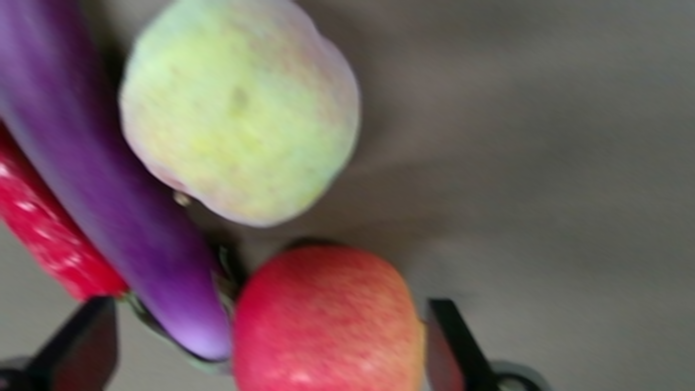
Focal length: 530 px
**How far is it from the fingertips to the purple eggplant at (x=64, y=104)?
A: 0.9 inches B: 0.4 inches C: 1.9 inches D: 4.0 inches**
D: 4.0 inches

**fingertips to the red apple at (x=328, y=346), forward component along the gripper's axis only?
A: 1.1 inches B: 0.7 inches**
B: 0.7 inches

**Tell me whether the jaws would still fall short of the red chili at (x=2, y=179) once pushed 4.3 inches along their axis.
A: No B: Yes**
A: No

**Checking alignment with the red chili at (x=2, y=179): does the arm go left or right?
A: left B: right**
A: left

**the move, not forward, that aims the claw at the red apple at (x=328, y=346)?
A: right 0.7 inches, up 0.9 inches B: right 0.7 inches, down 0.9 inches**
B: right 0.7 inches, down 0.9 inches

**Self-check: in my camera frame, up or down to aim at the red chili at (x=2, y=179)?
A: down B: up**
B: up

